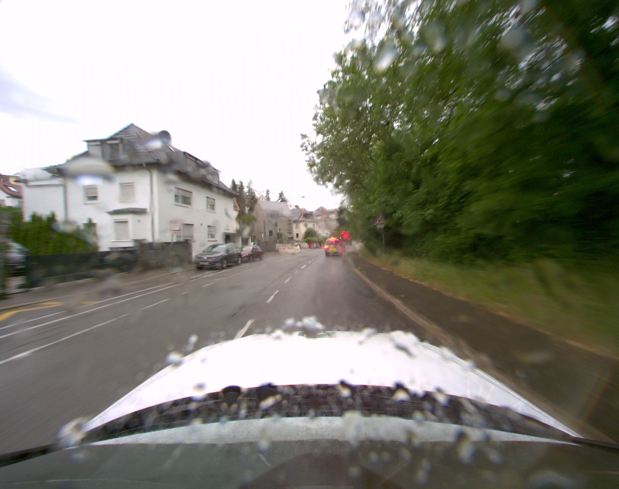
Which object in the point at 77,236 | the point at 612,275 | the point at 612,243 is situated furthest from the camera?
the point at 77,236

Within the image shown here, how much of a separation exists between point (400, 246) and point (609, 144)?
43.4ft

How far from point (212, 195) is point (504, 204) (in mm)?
24973

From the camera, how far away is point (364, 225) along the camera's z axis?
1924cm

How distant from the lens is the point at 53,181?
1805 centimetres

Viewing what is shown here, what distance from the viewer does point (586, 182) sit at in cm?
408

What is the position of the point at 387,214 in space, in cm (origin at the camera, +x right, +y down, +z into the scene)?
(458, -177, 1437)

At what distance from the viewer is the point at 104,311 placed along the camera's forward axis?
559 cm

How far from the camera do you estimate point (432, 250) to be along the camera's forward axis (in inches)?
349

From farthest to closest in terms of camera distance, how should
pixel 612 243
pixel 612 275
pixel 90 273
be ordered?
1. pixel 90 273
2. pixel 612 243
3. pixel 612 275

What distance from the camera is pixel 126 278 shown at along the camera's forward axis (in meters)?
11.2

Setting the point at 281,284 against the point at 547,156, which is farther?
the point at 281,284

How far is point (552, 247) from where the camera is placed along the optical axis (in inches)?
217

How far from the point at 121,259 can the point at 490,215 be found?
51.4 ft

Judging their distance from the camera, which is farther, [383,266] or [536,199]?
[383,266]

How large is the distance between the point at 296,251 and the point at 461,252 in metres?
29.7

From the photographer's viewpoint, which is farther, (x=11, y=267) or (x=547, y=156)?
(x=11, y=267)

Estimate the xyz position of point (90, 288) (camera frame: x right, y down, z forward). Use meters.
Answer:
(-8.58, 1.70, 8.89)

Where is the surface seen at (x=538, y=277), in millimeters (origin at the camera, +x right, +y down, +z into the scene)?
(4723, 715, 4861)

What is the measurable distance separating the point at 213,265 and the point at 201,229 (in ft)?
32.3

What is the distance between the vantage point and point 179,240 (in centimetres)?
1923

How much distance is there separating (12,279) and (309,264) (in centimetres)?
1329

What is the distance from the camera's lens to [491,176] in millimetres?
5297
